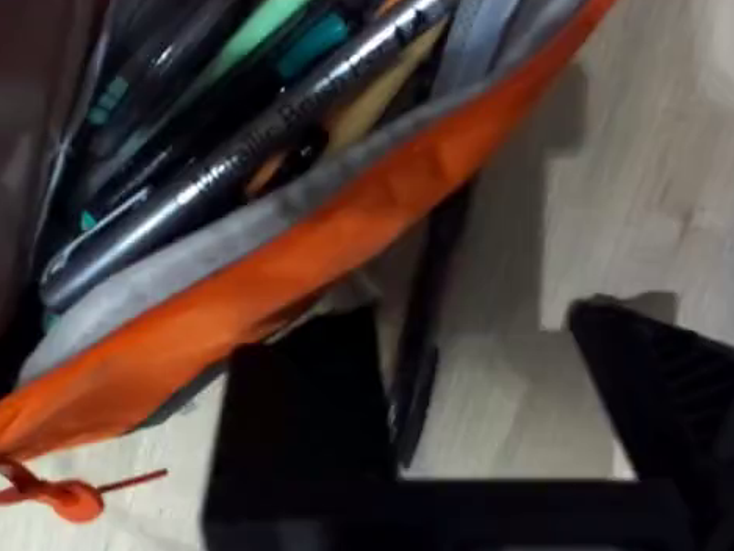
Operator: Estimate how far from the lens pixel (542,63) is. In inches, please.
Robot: Approximately 5.6in.
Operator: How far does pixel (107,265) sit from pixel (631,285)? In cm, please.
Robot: Approximately 17.7cm.
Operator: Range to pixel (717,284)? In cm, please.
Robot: Approximately 21.4cm.
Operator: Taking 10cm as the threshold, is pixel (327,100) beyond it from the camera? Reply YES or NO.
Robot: YES.
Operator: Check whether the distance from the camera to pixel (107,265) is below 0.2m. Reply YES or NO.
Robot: YES.
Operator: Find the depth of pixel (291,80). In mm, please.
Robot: Approximately 161mm.
